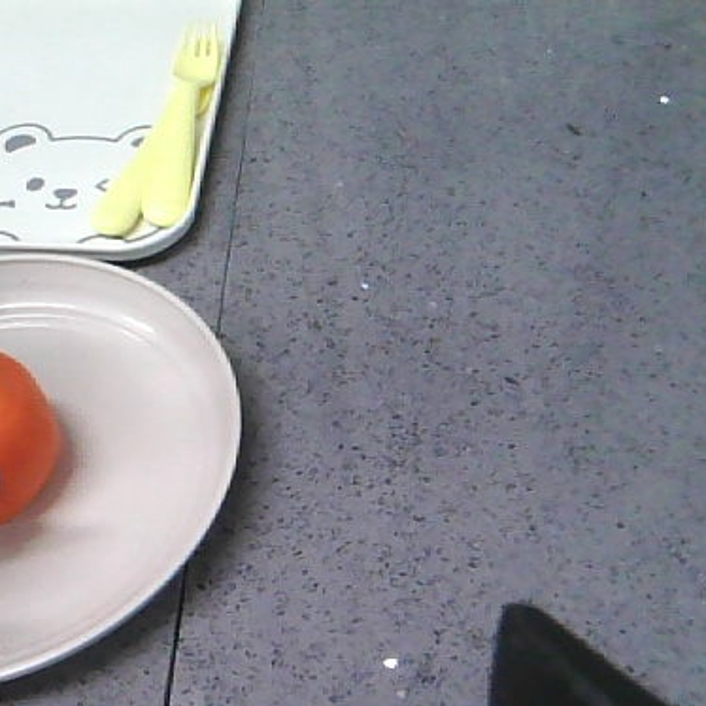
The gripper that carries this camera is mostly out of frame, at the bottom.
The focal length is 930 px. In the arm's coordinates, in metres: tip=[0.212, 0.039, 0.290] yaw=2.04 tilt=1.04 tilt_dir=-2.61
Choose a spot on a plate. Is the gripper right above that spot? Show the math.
Plate: pixel (134, 372)
Where the gripper would land: below the image
Offset right in the image ≈ -0.067 m
Offset up in the image ≈ 0.215 m
Image right, in the arm's axes = (cos(yaw), sin(yaw)) = (cos(2.04), sin(2.04)) = (-0.452, 0.892)
Image up, in the arm's axes = (-sin(yaw), cos(yaw)) = (-0.892, -0.452)
Move = offset right × image right + offset up × image up = -0.067 × (-0.452, 0.892) + 0.215 × (-0.892, -0.452) = (-0.161, -0.157) m
New position = tip + move = (0.212, 0.039) + (-0.161, -0.157) = (0.051, -0.118) m
Distance to move = √((-0.161)² + (-0.157)²) = 0.225 m
Lined up (within 0.02 m)? 0.225 ≥ 0.02, so no
